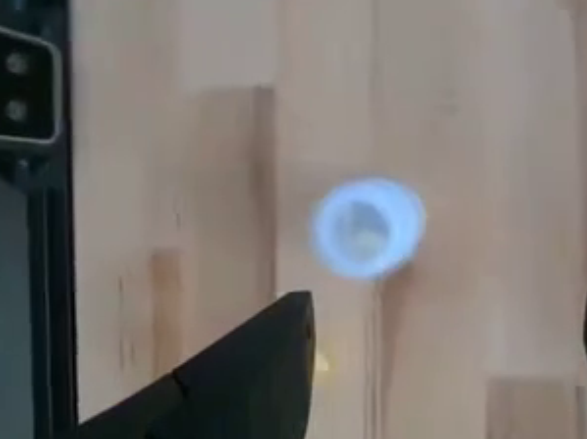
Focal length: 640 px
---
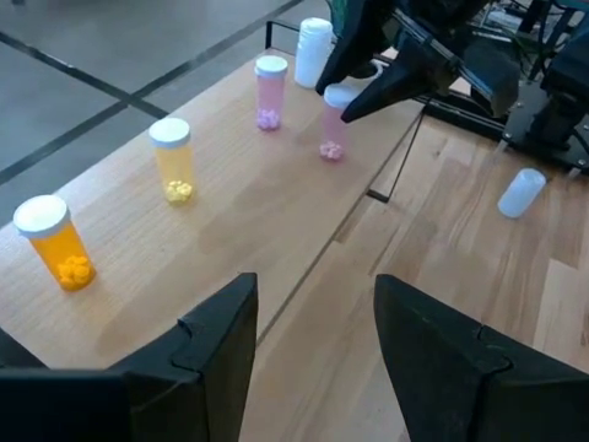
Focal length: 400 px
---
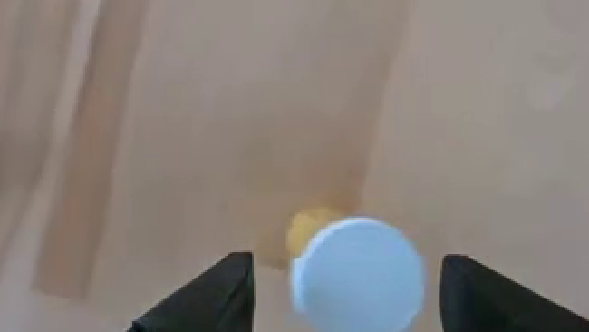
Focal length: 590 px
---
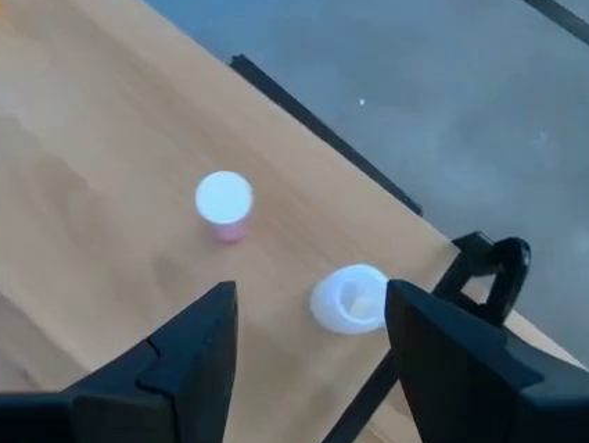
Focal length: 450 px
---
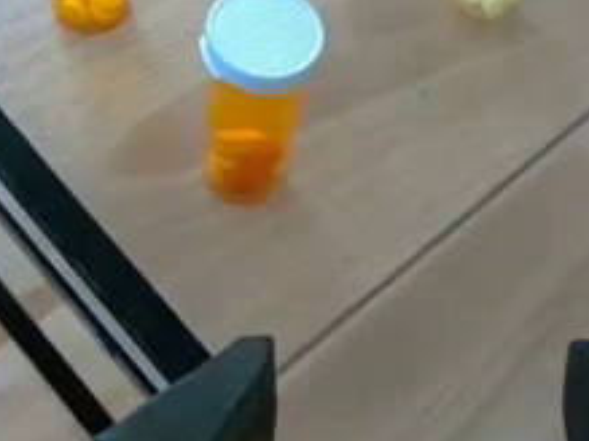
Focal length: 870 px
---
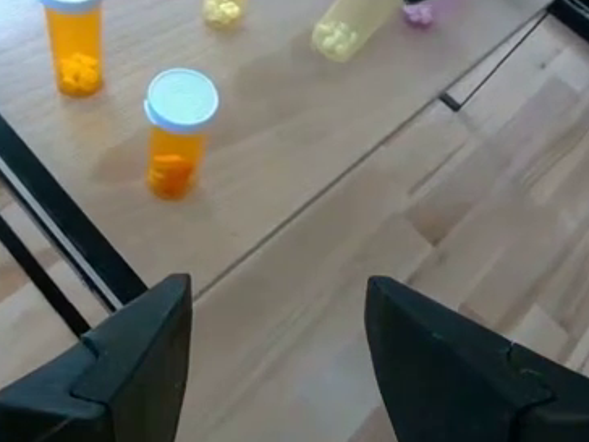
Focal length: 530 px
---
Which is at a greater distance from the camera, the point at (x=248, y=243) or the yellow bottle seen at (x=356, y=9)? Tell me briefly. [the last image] Farther: the yellow bottle seen at (x=356, y=9)
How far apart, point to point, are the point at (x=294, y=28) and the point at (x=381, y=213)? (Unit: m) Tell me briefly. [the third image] It's about 0.063m.
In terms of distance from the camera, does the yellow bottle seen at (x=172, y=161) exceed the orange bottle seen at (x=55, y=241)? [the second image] Yes.
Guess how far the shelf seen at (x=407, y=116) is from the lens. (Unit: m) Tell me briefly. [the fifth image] Roughly 0.262m from the viewpoint.
